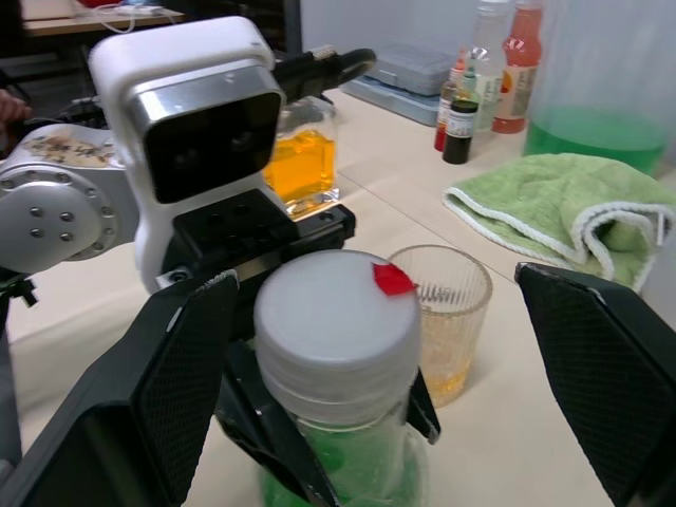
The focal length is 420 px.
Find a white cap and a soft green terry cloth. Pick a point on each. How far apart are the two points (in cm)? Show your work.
White cap: at (336, 342), depth ≈ 8.6 cm
Soft green terry cloth: at (574, 211), depth ≈ 39.9 cm
Difference in the image plane ≈ 23.8 cm
Depth difference = 39.9 - 8.6 = 31.3 cm
Straight-line distance = sqrt(difference in the image plane^2 + depth difference^2) = sqrt(23.8^2 + 31.3^2) = 39.3 cm
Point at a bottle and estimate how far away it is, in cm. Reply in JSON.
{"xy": [522, 47], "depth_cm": 61.2}
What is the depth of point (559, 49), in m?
0.501
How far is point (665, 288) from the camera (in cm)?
34.4
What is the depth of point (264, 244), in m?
0.140
